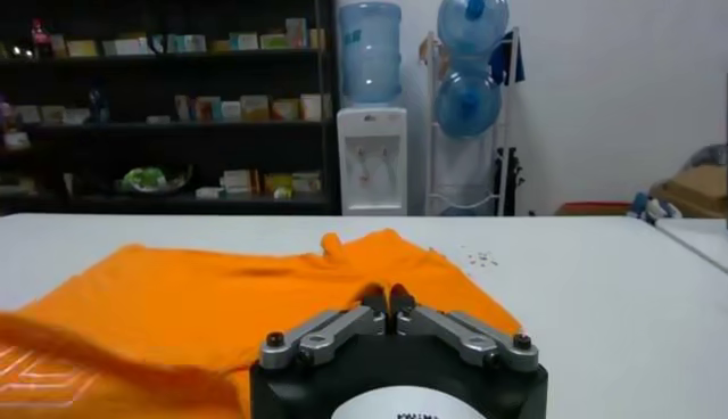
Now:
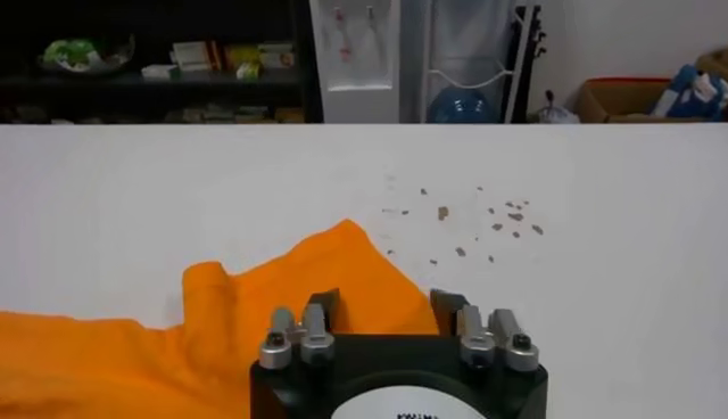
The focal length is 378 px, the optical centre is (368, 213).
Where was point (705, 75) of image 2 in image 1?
[655, 200]
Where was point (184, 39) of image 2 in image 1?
[233, 168]
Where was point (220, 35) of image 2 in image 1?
[261, 166]
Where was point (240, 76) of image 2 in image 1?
[276, 197]
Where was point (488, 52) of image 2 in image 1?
[478, 182]
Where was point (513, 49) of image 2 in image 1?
[497, 178]
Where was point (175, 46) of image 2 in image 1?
[225, 172]
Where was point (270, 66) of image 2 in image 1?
[300, 190]
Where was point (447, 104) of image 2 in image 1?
hidden
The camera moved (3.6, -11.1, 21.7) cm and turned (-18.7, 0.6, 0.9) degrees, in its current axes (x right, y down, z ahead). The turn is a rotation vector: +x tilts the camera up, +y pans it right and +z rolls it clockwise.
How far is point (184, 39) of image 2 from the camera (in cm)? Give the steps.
In image 1: (233, 168)
Lens distortion: small
Without the rotation = (233, 168) rotated by (18.7, -0.6, -0.9) degrees = (213, 35)
Disparity in x = 213 - 184 = 29 px
Pixels from centre = 213 - 368 = -155 px
Depth = (focal length * move right - pixels from centre * move ahead) / disparity = (378 * 3.6 - (-155) * 21.7) / 29 = (1360.8 - (-3363.5)) / 29 = 4724.3 / 29 = 162.9 cm
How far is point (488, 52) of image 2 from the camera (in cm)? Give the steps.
In image 1: (478, 182)
Lens distortion: small
Without the rotation = (478, 182) rotated by (18.7, -0.6, -0.9) degrees = (481, 48)
Disparity in x = 481 - 488 = -7 px, too small to triangulate
Depth: about 157.7 cm
